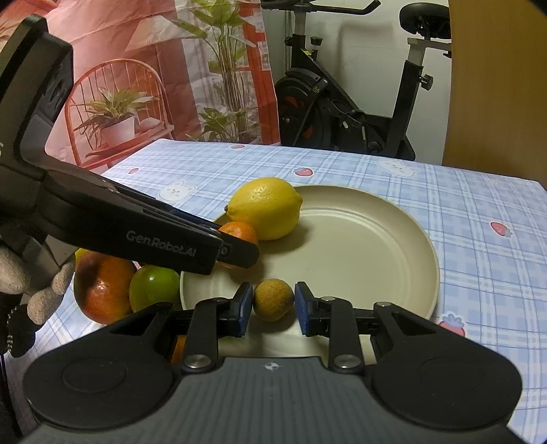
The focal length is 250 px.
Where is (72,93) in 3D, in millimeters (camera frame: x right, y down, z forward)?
(-695, -468, 605)

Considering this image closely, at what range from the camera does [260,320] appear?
6.59 inches

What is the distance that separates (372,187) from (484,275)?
0.17 meters

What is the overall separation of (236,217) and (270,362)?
16.0cm

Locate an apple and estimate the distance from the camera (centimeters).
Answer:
[103,287], 15.7 centimeters

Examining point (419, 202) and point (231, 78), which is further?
point (231, 78)

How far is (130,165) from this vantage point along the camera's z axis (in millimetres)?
494

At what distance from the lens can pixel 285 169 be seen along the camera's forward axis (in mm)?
353

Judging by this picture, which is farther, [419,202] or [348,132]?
[348,132]

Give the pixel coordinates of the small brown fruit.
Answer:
(274, 300)

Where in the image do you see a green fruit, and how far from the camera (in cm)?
(154, 287), 16.3 cm

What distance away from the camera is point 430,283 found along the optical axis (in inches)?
5.67

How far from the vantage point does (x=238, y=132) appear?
1089 millimetres

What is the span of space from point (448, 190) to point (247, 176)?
0.27m

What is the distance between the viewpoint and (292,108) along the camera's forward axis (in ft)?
3.83

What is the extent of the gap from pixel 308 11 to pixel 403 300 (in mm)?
1174

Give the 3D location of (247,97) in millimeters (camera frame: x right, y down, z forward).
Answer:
(-103, -564, 1025)

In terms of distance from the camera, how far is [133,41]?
64.1 centimetres

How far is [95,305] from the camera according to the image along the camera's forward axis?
0.15 meters

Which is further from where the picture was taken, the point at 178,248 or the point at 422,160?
the point at 422,160

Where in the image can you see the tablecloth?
[479, 222]
